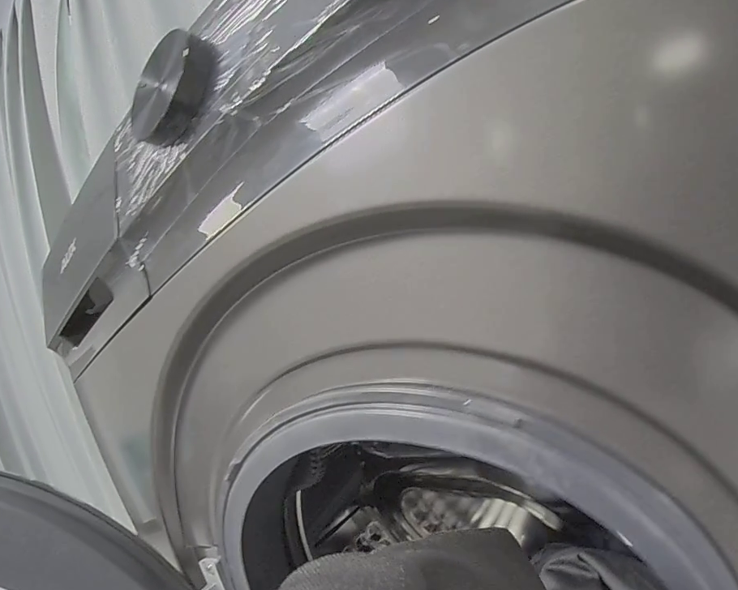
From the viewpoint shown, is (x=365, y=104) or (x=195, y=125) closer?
(x=365, y=104)

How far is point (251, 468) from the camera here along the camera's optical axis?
215 mm

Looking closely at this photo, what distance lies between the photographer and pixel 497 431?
0.463 ft

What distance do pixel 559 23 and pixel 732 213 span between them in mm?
74

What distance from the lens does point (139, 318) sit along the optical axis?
0.25m

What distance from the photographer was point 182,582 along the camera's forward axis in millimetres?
266

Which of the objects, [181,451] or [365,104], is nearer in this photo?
[365,104]

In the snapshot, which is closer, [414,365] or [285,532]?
[414,365]

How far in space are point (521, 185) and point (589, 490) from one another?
105mm

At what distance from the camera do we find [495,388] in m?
0.15

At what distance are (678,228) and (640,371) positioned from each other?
0.05m

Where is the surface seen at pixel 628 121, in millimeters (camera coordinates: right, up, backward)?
(73, 53, -108)

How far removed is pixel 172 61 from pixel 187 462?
242 millimetres

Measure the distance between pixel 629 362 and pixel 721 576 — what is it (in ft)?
0.29

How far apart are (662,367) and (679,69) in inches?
3.49

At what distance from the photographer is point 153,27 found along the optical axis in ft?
3.35

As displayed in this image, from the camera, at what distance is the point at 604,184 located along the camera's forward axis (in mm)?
114

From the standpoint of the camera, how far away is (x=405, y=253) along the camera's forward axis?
155 millimetres

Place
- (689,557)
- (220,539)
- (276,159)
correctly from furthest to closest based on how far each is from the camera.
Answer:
(220,539) → (276,159) → (689,557)

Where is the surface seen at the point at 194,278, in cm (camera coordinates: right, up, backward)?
(-9.0, 1.1, -21.3)

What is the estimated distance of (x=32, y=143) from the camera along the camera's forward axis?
1.18 metres

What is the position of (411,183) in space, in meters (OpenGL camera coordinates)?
(0.014, 0.039, -0.146)

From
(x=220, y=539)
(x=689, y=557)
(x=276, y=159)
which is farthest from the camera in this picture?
(x=220, y=539)
